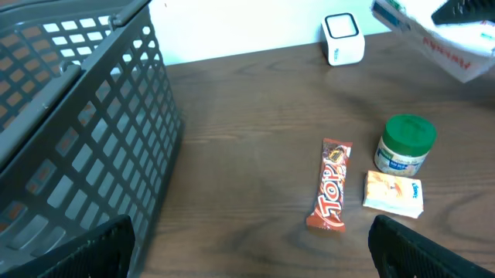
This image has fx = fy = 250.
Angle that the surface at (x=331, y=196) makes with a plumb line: 77°
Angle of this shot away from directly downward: 43°
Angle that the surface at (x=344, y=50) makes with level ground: 87°
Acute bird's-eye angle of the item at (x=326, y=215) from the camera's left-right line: 72°
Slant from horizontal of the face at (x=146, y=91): 86°
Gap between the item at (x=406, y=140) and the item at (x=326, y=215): 3.8 centimeters
